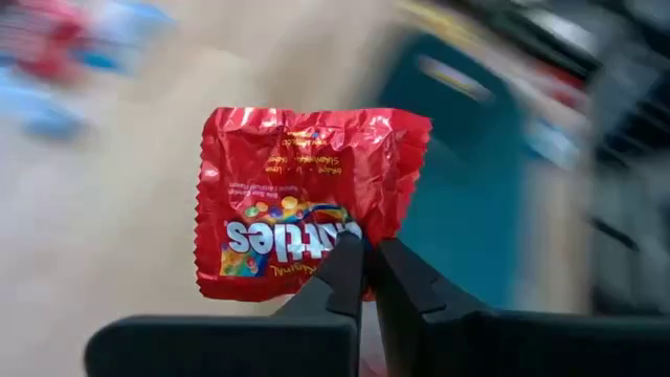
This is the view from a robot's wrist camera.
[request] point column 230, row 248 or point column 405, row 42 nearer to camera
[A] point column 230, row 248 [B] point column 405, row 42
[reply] A
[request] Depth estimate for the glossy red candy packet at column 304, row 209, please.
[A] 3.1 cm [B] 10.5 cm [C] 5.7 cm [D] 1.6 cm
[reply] B
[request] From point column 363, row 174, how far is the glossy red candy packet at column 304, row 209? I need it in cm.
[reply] 2.1 cm
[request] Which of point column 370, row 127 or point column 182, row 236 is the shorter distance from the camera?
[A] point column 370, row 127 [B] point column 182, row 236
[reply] A
